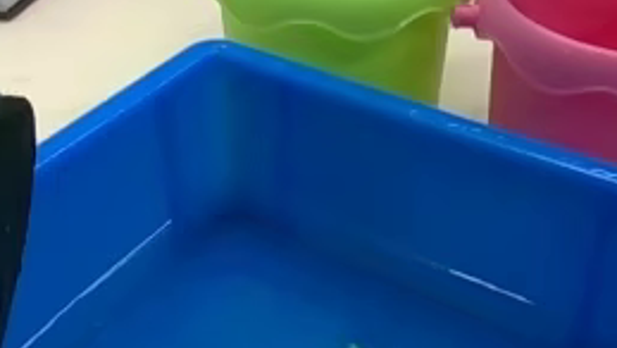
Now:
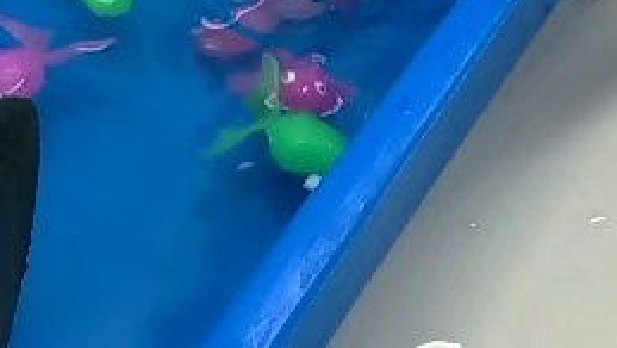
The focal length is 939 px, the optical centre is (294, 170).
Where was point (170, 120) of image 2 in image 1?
out of view
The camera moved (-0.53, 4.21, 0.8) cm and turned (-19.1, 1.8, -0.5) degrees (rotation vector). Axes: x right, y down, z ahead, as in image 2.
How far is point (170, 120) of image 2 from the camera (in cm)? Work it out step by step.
Same point in image 1: out of view, so can't triangulate
Depth ≈ 24.4 cm
